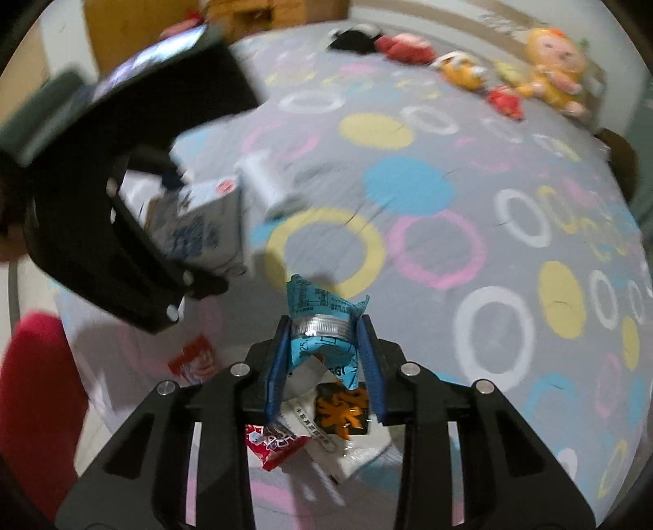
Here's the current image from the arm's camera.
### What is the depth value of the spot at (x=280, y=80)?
About 43.9 cm.

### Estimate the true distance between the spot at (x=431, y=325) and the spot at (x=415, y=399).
About 14.8 cm.

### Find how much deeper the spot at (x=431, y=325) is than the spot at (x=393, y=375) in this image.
About 12.1 cm.

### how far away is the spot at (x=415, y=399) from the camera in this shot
About 6.1 cm.

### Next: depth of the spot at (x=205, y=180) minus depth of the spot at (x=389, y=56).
About -30.9 cm.

